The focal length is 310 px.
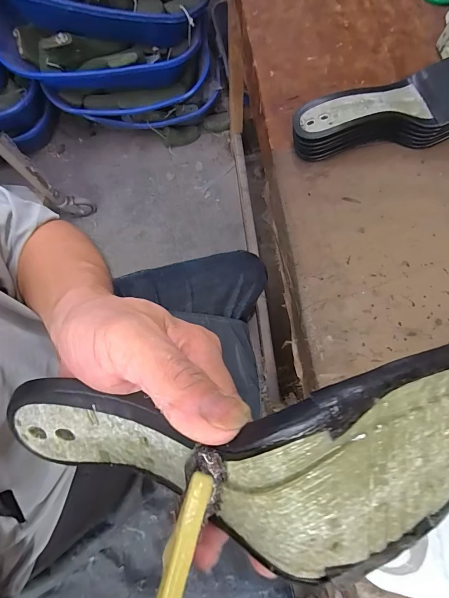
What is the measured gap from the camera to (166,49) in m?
0.891

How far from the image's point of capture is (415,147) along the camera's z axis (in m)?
0.408

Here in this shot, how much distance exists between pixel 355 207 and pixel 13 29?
1.181 m

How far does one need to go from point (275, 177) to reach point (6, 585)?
1.603ft

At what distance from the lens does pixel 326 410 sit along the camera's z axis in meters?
0.096

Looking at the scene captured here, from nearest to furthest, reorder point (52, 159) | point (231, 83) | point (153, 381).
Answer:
point (153, 381) < point (231, 83) < point (52, 159)

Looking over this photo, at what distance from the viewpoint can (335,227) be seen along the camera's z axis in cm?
39.5

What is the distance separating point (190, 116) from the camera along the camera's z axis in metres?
1.104

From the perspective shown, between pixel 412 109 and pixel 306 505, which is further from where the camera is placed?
pixel 412 109

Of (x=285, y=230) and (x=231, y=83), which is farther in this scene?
(x=231, y=83)

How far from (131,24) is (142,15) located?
0.128 ft

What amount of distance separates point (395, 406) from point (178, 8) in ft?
3.318

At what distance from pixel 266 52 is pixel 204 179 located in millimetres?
753

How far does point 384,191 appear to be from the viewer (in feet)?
1.318

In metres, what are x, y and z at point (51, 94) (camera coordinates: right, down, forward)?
(-0.573, -0.691, 0.996)

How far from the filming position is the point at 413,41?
461mm

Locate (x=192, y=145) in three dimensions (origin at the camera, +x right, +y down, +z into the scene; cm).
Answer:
(-12.8, -64.1, 122.8)

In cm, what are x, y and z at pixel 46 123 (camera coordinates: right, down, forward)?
(-67.0, -67.6, 114.0)

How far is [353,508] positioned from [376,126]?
41.2cm

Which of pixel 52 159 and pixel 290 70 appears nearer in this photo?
pixel 290 70

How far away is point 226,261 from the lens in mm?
627

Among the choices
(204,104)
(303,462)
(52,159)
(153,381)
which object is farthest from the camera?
(52,159)

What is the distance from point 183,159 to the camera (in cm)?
121.8
